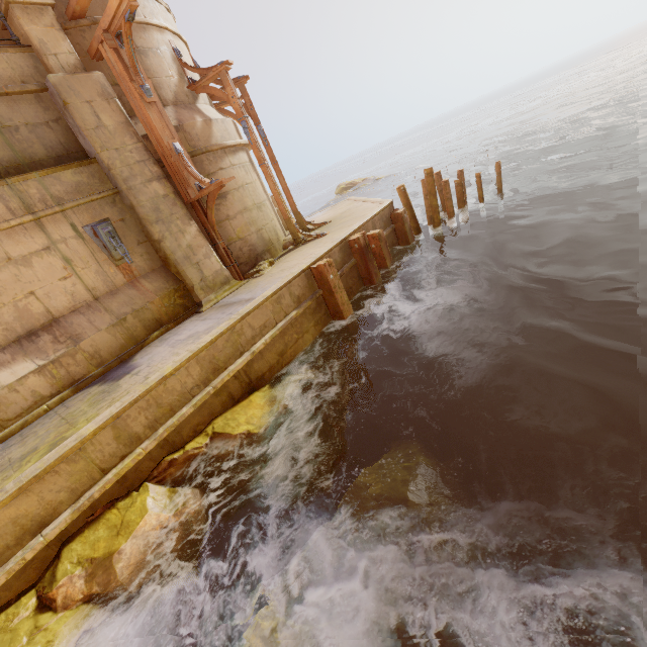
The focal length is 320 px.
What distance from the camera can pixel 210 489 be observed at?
17.4 ft

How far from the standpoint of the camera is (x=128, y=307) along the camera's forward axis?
7.00 m

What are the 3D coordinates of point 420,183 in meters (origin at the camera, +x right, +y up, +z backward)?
(8.04, 11.67, -26.95)

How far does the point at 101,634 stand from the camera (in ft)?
12.3

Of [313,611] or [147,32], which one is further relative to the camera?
[147,32]

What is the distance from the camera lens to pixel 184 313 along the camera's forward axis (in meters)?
7.73

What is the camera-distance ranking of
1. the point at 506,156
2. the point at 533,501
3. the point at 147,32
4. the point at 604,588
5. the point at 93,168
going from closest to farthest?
the point at 604,588 < the point at 533,501 < the point at 93,168 < the point at 147,32 < the point at 506,156

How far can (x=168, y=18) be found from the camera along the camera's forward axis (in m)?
8.63

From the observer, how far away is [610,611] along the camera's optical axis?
2.67 m

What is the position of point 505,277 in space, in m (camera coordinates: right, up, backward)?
(4.74, 1.20, -8.41)

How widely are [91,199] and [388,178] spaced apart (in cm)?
3132

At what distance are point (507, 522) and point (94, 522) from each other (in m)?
5.16

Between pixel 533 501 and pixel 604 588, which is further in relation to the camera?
pixel 533 501

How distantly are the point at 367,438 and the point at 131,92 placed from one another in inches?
340

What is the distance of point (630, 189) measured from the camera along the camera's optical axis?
9977mm

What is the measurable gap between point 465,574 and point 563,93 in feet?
204

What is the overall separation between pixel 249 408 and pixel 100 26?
813 cm

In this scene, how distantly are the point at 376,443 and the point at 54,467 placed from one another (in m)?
4.50

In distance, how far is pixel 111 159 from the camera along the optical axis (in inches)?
269

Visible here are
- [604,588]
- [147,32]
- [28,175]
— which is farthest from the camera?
[147,32]

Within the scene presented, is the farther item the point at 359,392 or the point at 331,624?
the point at 359,392

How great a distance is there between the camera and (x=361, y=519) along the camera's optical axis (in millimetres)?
3770

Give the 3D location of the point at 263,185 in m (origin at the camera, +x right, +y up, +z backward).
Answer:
(-1.98, 4.55, -10.66)
